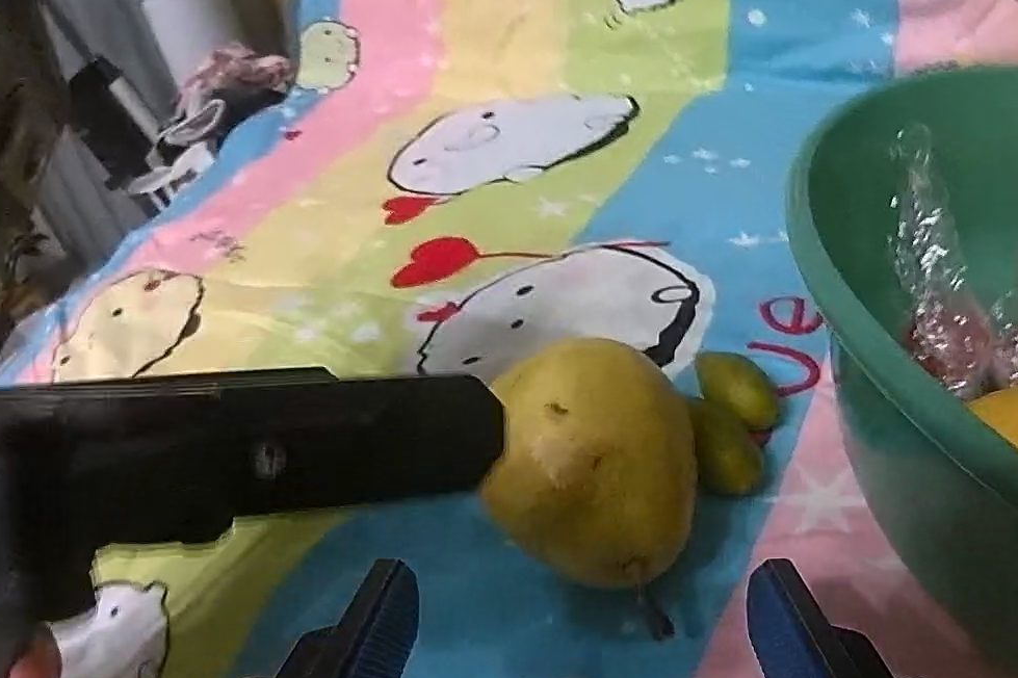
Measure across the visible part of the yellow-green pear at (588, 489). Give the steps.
Actual span ≈ 5.5 cm
Edge pixels: (578, 583), (606, 339)
Apparent span = √((606 − 578)² + (583 − 339)²) = 246 px
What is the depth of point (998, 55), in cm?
29.5
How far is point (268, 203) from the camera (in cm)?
41.0
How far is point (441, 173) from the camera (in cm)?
36.7
